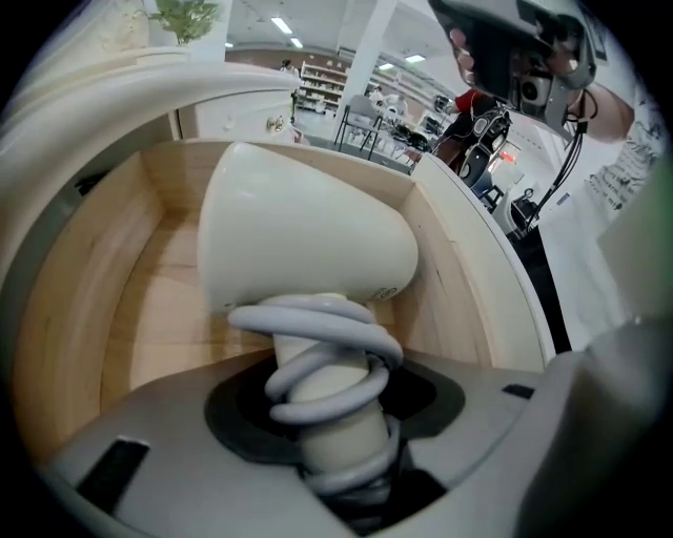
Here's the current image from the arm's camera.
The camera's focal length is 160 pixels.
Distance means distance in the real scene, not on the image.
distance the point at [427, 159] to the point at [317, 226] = 134 mm
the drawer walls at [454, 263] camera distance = 84 mm
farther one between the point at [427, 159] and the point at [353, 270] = The point at [427, 159]
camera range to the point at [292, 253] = 61 mm
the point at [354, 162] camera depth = 108 mm
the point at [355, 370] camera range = 62 mm
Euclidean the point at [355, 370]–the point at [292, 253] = 56 mm
